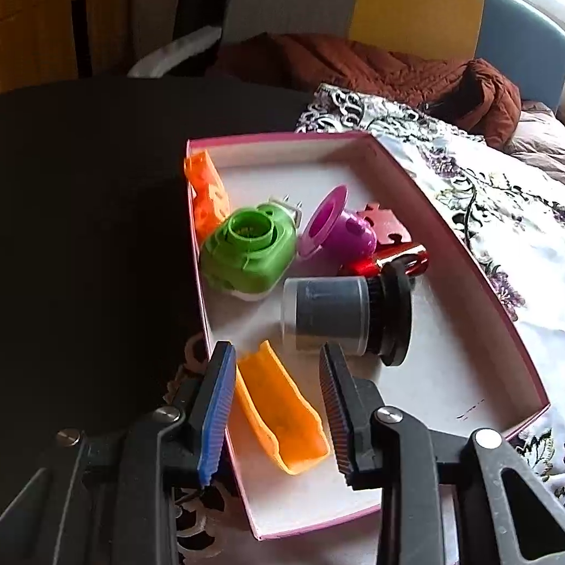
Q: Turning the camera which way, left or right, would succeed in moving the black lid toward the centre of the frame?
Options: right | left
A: right
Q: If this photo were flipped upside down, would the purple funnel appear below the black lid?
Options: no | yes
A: yes
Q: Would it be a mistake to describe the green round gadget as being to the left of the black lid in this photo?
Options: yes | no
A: no
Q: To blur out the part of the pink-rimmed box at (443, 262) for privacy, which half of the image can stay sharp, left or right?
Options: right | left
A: left
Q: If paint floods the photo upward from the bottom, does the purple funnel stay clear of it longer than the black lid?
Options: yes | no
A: yes
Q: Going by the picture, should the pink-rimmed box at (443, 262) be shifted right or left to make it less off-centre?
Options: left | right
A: left
